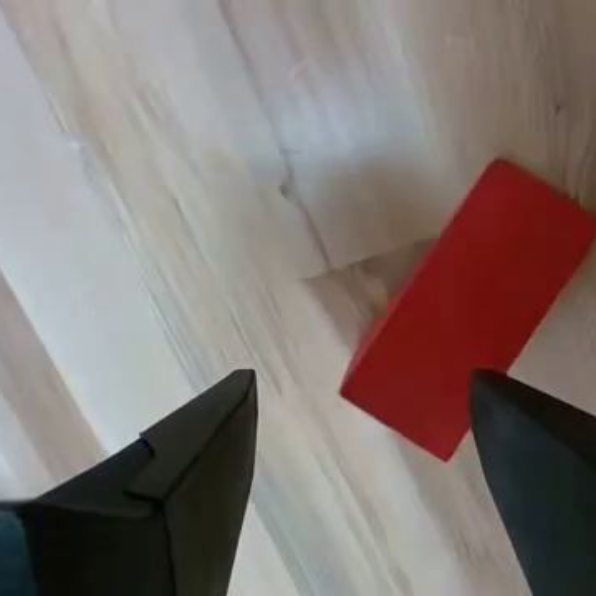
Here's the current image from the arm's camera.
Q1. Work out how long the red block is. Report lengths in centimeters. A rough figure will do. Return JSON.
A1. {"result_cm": 6}

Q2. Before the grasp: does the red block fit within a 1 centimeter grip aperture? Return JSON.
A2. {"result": false}

